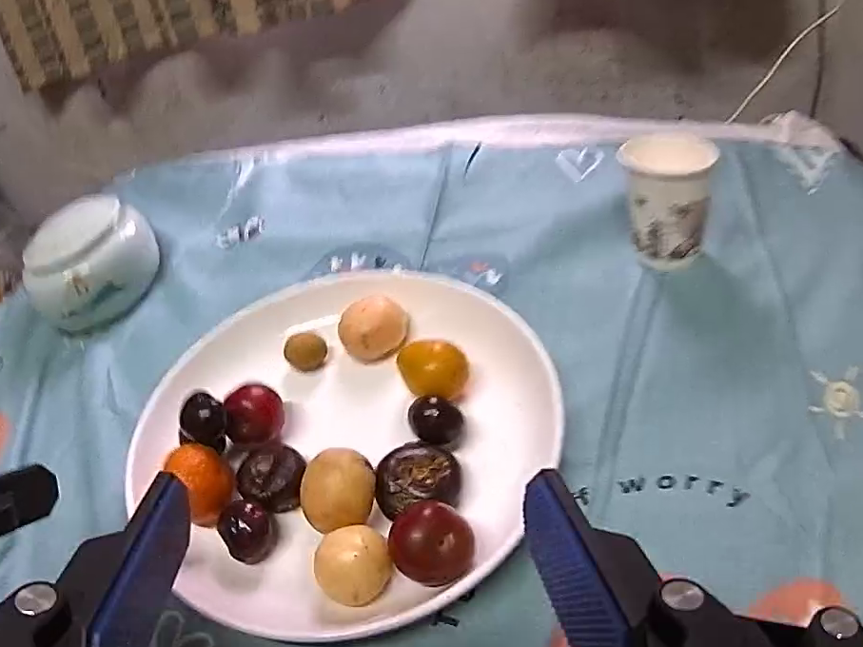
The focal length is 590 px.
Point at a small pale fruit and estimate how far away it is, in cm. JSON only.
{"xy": [376, 324], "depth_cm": 37.4}
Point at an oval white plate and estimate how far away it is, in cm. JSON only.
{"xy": [349, 401], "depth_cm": 36.8}
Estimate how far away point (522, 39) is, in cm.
91.0
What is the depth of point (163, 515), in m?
0.104
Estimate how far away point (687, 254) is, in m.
0.370
